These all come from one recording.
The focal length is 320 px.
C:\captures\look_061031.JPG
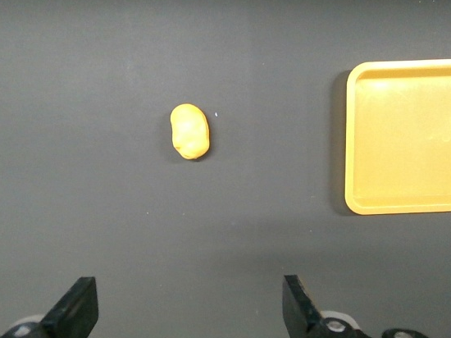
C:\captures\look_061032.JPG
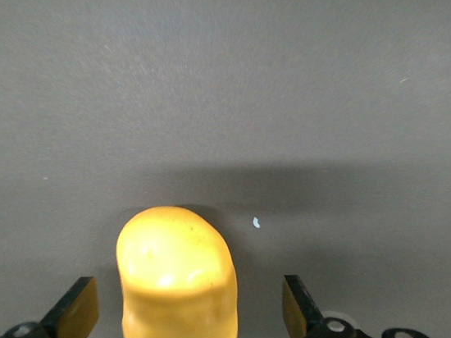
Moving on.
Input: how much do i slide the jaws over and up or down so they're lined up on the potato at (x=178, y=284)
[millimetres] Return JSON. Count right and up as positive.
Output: {"right_mm": -5, "up_mm": 14}
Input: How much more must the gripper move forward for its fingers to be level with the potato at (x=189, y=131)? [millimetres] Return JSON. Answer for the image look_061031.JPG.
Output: {"estimate_mm": 373}
